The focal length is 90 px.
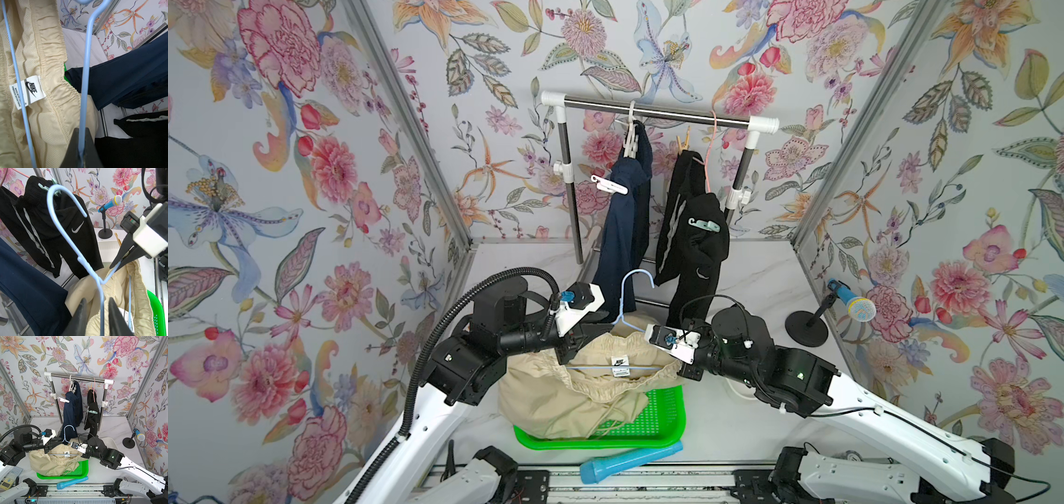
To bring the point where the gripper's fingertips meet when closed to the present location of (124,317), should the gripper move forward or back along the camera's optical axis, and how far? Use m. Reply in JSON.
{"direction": "forward", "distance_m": 0.078}

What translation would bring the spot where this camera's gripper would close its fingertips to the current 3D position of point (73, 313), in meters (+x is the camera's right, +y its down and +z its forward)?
(-0.044, 0.119, 0.193)

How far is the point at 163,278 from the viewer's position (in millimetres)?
400

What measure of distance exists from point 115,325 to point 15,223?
0.457m

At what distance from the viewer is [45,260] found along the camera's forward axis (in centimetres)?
48.6

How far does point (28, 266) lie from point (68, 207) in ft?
0.559

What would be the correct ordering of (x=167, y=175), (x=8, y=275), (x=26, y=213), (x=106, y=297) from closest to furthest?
(x=167, y=175) < (x=106, y=297) < (x=8, y=275) < (x=26, y=213)

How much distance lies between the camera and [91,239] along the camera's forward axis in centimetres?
32.9

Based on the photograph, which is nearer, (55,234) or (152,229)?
(152,229)

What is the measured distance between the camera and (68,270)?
0.592 metres

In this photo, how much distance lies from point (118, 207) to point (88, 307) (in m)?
0.671

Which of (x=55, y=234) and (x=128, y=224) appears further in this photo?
(x=55, y=234)

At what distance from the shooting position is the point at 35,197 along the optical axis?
28.9cm

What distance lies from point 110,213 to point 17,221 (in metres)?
0.612

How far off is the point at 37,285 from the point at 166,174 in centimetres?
33.1

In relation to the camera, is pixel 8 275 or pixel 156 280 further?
pixel 156 280

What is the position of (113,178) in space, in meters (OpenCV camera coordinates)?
(0.194, -0.443, 0.578)

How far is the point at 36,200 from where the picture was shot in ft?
0.978

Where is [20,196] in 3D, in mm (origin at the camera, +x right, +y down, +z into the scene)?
(-181, -150, 301)

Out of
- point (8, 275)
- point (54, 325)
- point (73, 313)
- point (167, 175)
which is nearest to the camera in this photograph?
point (167, 175)

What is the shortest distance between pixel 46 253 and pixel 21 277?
22.1 centimetres

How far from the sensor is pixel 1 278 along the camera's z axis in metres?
0.198

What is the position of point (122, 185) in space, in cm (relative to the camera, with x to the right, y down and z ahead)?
(25.0, -40.9, 57.6)

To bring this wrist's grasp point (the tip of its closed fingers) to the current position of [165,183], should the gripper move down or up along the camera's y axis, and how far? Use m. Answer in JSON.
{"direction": "up", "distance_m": 0.148}

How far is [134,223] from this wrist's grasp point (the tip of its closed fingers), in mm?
137

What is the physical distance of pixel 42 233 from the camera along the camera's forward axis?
0.367 m

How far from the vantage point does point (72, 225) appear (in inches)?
12.32
